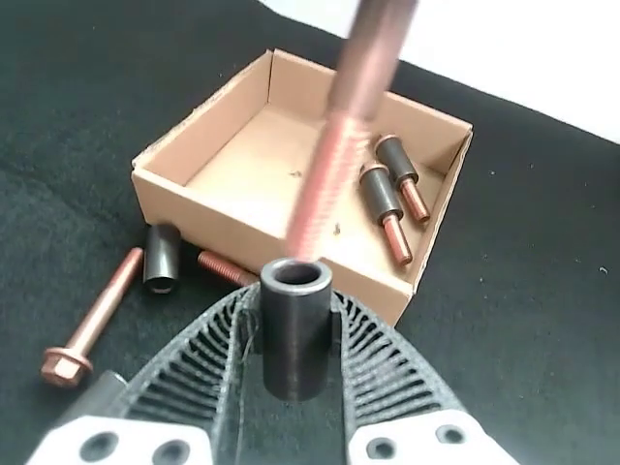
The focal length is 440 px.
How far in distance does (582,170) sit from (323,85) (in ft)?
0.740

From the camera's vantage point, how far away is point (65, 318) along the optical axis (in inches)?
8.41

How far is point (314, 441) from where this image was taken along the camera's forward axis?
0.199m

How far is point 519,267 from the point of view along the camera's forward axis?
28.3cm

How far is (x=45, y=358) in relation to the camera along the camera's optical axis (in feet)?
0.660

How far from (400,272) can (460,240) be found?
0.059 metres

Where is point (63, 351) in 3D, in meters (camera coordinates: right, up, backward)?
(-0.103, -0.053, -0.187)

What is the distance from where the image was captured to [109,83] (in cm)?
33.6

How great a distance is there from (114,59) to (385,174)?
0.788 feet

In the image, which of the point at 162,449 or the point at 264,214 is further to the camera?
the point at 264,214

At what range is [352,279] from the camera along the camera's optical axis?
207mm

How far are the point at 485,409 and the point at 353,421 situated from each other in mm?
167

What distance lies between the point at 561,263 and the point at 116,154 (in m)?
0.300

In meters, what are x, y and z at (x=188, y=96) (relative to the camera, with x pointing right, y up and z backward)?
(-0.091, 0.100, -0.341)

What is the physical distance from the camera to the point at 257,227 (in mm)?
211

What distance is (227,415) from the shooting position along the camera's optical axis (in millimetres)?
88

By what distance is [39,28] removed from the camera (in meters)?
0.373

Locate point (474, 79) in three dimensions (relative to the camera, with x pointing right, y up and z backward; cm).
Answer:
(15.9, 13.8, -41.6)

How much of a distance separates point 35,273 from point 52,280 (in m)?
0.010

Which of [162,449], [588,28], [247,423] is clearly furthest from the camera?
[588,28]

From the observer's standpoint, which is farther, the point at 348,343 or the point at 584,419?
the point at 584,419

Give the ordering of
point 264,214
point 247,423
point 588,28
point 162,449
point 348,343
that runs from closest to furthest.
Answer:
1. point 162,449
2. point 348,343
3. point 247,423
4. point 264,214
5. point 588,28

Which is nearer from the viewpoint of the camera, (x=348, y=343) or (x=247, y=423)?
(x=348, y=343)
